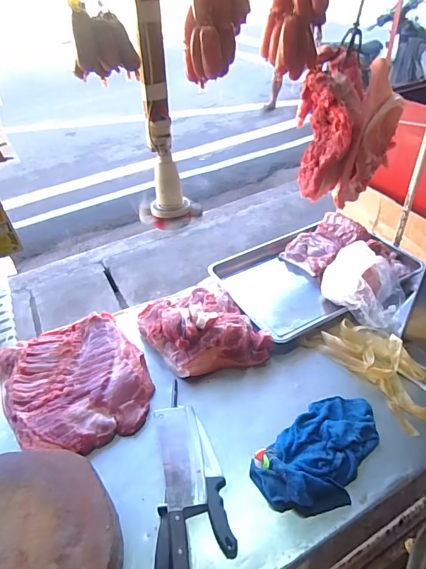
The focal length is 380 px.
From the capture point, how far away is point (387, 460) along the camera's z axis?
778mm

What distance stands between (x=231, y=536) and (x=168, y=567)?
0.118m

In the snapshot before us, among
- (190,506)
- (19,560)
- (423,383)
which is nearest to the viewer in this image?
(19,560)

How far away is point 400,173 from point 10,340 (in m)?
1.825

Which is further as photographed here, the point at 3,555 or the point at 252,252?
the point at 252,252

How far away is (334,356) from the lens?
0.977 meters

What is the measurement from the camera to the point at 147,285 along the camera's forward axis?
7.802 ft

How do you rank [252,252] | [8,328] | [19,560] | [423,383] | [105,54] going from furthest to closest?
1. [252,252]
2. [8,328]
3. [423,383]
4. [19,560]
5. [105,54]

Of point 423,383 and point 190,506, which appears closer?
point 190,506

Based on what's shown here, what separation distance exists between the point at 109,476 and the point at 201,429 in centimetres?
21.3

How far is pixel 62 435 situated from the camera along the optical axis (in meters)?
0.823

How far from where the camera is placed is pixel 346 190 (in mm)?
914

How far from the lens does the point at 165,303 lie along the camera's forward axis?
1.059 meters

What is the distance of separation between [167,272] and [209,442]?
5.678ft

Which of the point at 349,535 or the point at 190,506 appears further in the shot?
the point at 349,535

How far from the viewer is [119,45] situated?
21.78 inches

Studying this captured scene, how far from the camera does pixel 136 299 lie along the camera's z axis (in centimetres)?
230.1

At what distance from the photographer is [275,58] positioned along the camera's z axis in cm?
71.4

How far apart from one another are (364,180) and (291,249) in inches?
14.68

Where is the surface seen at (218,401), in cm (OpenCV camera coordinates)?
(1.3, 28.1, 90.7)

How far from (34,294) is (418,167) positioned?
2165 mm

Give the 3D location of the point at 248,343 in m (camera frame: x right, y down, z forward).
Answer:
(0.090, 0.149, 0.957)

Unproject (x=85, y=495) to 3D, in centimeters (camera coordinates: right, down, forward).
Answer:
(-22.6, 37.4, 67.1)
